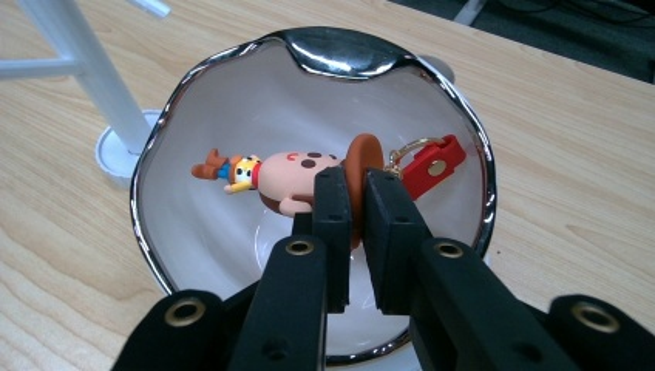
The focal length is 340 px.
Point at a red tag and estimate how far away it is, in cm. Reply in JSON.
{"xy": [437, 158], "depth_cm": 12.8}
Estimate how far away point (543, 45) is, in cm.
130.9
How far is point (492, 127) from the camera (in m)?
0.254
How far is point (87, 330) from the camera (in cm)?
17.6
